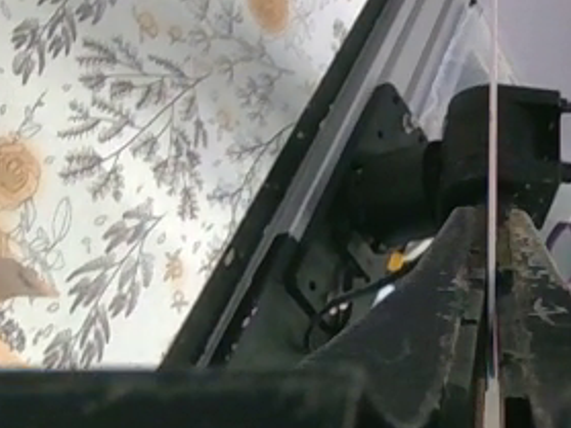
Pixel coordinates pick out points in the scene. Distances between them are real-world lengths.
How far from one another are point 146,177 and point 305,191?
0.401 feet

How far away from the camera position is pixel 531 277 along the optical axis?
10.5 centimetres

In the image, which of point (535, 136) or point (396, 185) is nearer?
point (535, 136)

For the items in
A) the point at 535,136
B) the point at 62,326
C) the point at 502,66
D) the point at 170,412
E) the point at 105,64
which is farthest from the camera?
the point at 502,66

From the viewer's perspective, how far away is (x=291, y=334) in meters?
0.530

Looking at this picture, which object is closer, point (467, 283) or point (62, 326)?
point (467, 283)

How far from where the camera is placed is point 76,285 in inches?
16.92

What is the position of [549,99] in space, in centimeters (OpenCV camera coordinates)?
(15.5, -6.7, 50.2)

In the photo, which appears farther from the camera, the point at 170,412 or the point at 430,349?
the point at 430,349

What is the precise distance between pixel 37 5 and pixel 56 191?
8.8 cm

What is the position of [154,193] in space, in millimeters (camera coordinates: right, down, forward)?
(-63, -12, 473)

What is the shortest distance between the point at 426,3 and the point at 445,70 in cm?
6.0

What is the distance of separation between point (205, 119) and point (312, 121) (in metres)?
0.098

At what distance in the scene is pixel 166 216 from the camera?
47.7 centimetres

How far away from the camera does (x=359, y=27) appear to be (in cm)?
65.3

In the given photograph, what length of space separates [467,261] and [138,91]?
1.253ft

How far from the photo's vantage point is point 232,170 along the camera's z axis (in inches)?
20.45

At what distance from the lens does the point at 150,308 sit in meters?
0.457

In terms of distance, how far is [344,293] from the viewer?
0.557 m

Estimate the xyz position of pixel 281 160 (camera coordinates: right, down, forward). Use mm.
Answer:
(0, -33, 558)

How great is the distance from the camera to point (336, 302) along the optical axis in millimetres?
549

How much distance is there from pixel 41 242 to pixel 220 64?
6.29 inches

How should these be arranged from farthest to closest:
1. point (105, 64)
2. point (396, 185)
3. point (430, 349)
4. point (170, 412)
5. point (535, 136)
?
point (396, 185) → point (535, 136) → point (105, 64) → point (430, 349) → point (170, 412)
